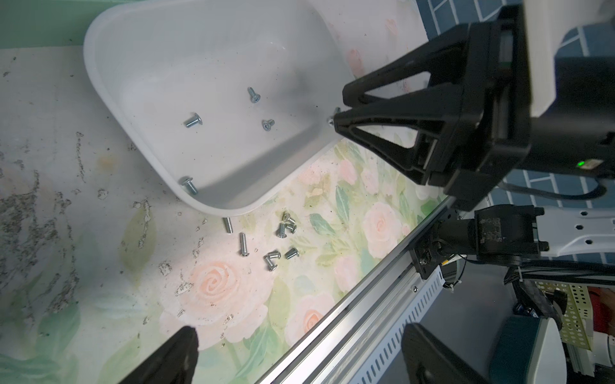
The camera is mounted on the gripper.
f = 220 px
The camera depth at pixel (110, 356) is 17.3 centimetres.
Along the camera's viewing axis, the long screw seen at (242, 244) is 23.6 centimetres out.
Seen from the camera, pixel (378, 260) lies at a depth of 35.5 centimetres.
The estimated depth of pixel (143, 253) from the camera is 19.2 centimetres.
Relative to the camera, pixel (198, 146) sits at a depth of 22.4 centimetres.
From the camera's viewpoint, the farther of pixel (460, 142) and pixel (206, 188) is pixel (206, 188).
The camera depth at pixel (170, 205) is 20.7 centimetres.
